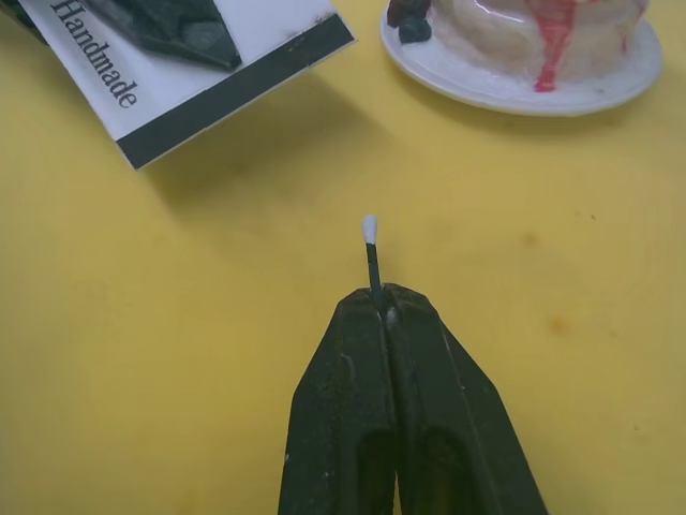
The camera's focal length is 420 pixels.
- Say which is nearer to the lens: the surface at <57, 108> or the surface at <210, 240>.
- That would be the surface at <210, 240>.
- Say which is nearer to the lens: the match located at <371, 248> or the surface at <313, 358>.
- That would be the surface at <313, 358>.
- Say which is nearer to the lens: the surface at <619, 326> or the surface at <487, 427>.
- That would be the surface at <487, 427>.
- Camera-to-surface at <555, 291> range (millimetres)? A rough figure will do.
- Somewhere near 128 millimeters.
